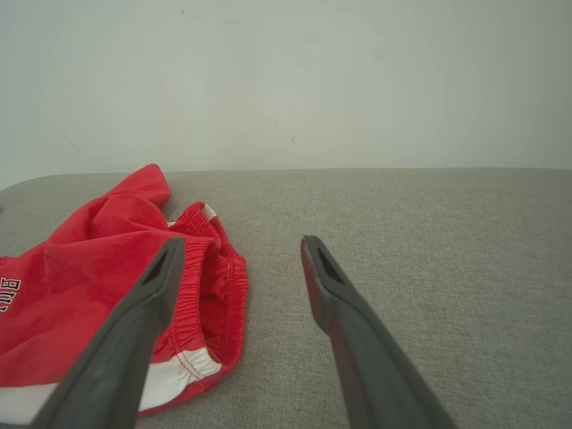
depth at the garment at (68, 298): 22.3 centimeters
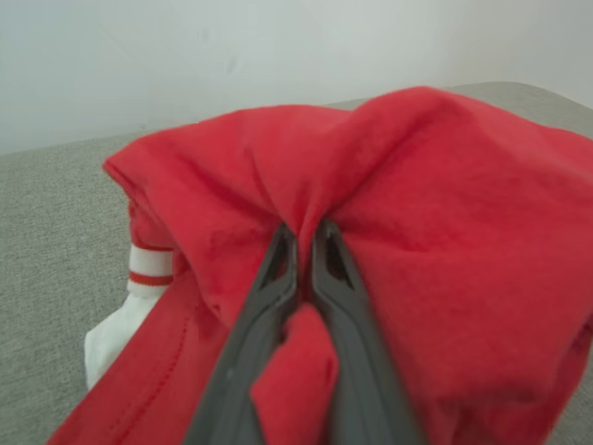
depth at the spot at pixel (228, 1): 42.2 centimeters
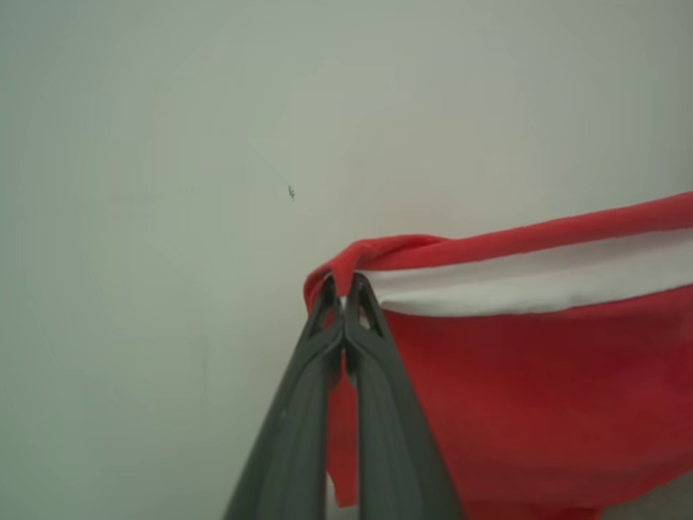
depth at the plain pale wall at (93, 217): 19.4 centimeters
